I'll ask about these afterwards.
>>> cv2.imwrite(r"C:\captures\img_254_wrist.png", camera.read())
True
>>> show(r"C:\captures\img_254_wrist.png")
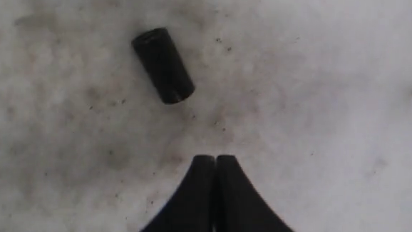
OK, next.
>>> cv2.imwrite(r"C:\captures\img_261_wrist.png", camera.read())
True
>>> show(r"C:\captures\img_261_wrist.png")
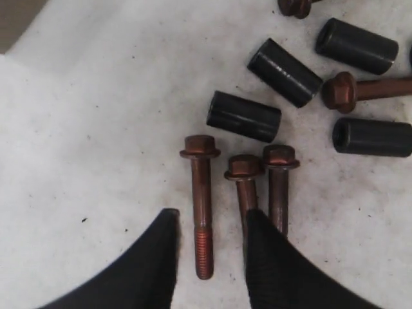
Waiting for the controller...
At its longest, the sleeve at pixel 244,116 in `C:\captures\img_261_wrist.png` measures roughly 1.4 inches.
